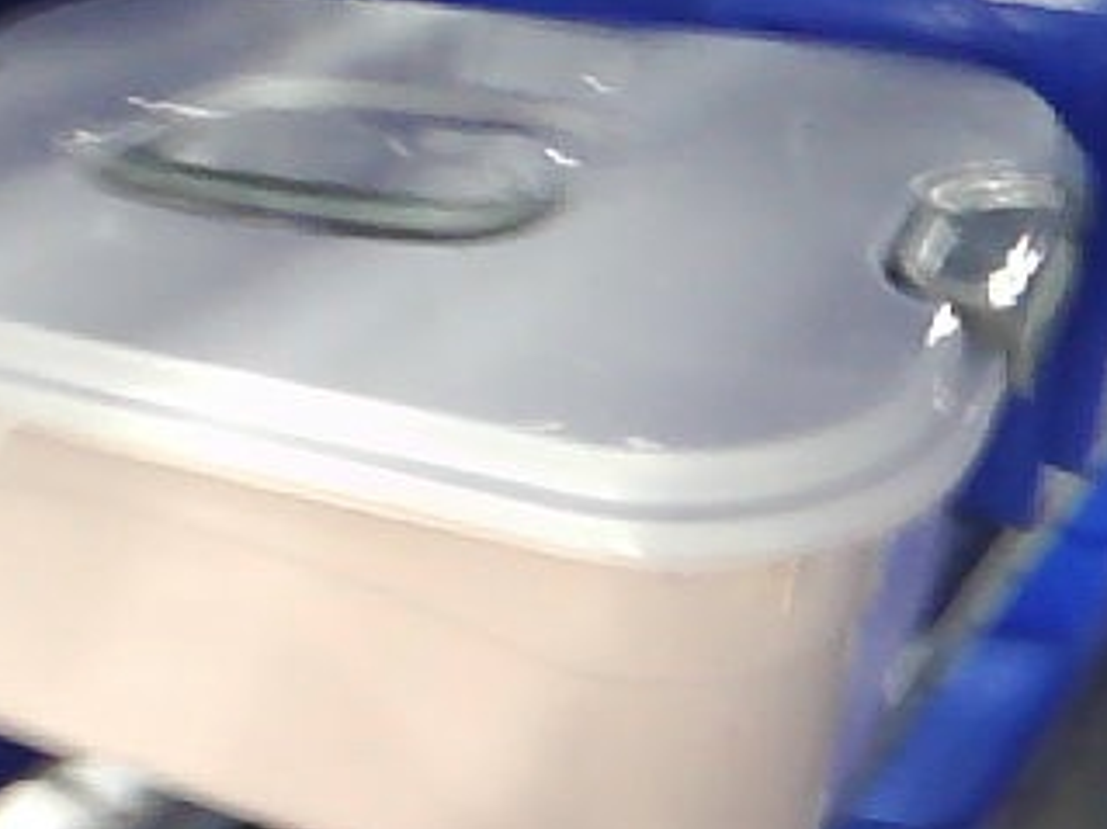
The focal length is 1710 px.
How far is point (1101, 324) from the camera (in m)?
0.48
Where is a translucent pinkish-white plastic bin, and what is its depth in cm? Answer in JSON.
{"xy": [355, 469], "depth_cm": 32.2}
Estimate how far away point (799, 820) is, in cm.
39.3
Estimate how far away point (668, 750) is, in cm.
35.7
